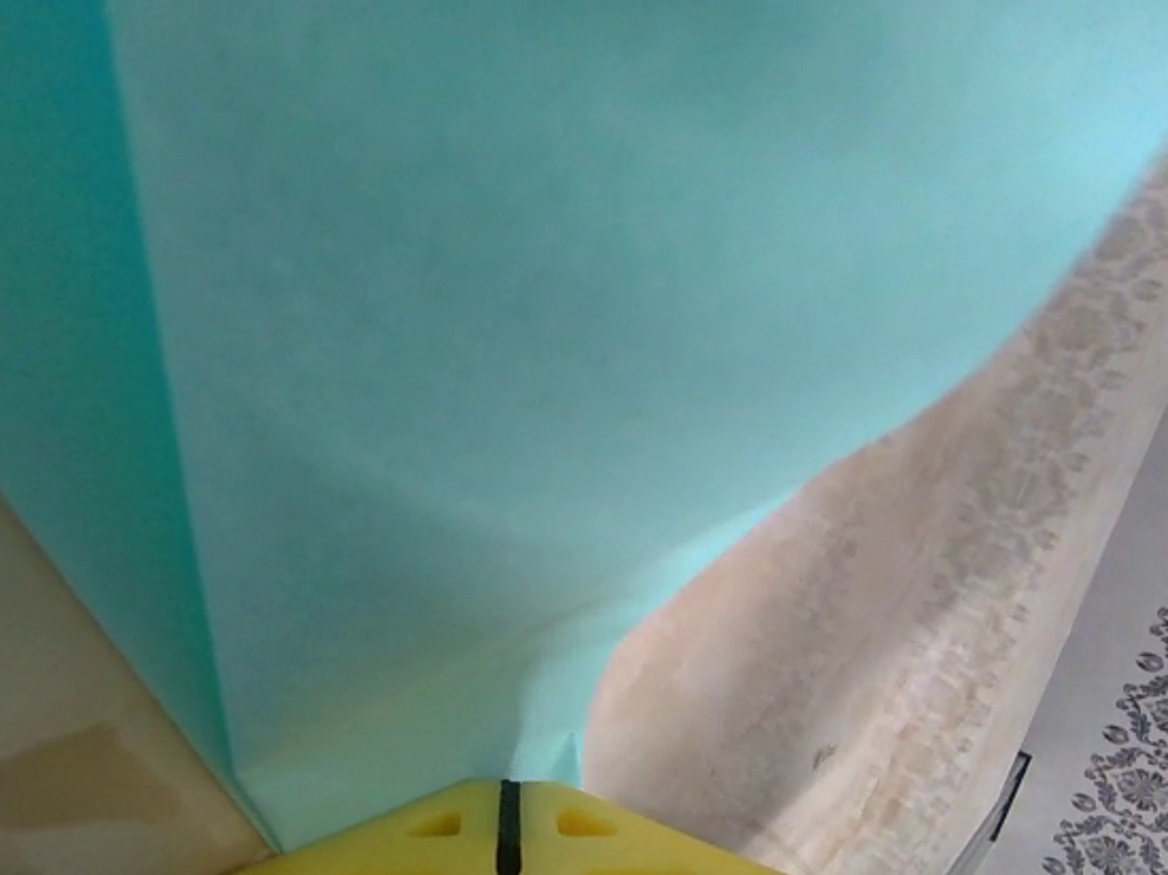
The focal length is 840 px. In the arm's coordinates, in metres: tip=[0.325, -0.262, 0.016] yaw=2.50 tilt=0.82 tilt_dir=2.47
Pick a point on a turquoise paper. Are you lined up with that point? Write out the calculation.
Turquoise paper: pixel (580, 319)
Going straight down, the gripper lands at: (481, 801)
Offset right in the image ≈ 0.014 m
Offset up in the image ≈ 0.053 m
Image right, in the arm's axes = (cos(yaw), sin(yaw)) = (cos(2.50), sin(2.50)) = (-0.801, 0.598)
Image up, in the arm's axes = (-sin(yaw), cos(yaw)) = (-0.598, -0.801)
Move = offset right × image right + offset up × image up = 0.014 × (-0.801, 0.598) + 0.053 × (-0.598, -0.801) = (-0.043, -0.034) m
Goal = tip + move = (0.325, -0.262) + (-0.043, -0.034) = (0.282, -0.296) m
Length of the move = √((-0.043)² + (-0.034)²) = 0.055 m
Lined up (within 0.02 m)? 0.055 ≥ 0.02, so no
